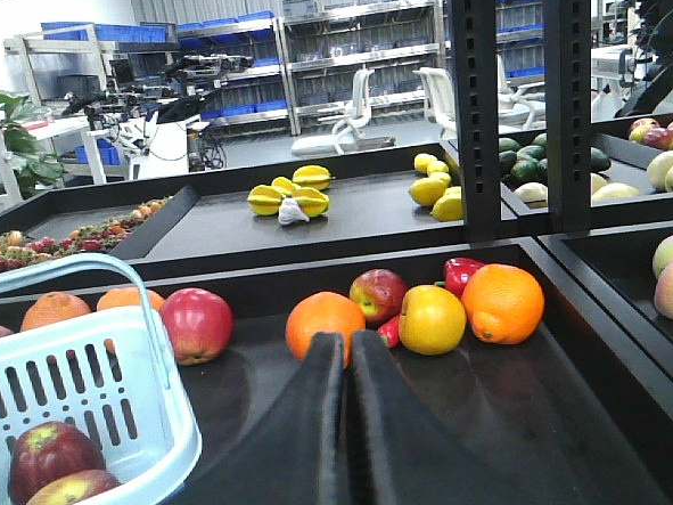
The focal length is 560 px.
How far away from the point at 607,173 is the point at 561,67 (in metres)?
0.65

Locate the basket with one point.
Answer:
[164,422]

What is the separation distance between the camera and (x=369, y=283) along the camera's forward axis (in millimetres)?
747

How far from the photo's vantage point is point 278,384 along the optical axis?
674 millimetres

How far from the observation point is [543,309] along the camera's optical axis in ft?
2.27

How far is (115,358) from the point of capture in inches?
23.51

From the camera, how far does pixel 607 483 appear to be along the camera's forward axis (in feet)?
1.51

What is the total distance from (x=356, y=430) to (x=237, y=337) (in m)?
0.72

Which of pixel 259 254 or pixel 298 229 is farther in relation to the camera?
pixel 298 229

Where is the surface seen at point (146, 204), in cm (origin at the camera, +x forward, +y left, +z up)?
(147.1, 48.9, 12.4)

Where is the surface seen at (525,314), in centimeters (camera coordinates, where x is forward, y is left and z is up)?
(64.6, -21.7, -7.0)

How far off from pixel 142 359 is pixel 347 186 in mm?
1018

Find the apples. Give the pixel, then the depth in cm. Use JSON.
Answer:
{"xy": [49, 456], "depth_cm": 48.3}

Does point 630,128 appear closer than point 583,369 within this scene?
No

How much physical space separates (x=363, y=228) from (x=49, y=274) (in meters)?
0.82

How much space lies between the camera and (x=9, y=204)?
1514mm

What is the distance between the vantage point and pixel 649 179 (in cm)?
110.7

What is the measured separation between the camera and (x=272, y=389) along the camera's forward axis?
2.192 ft
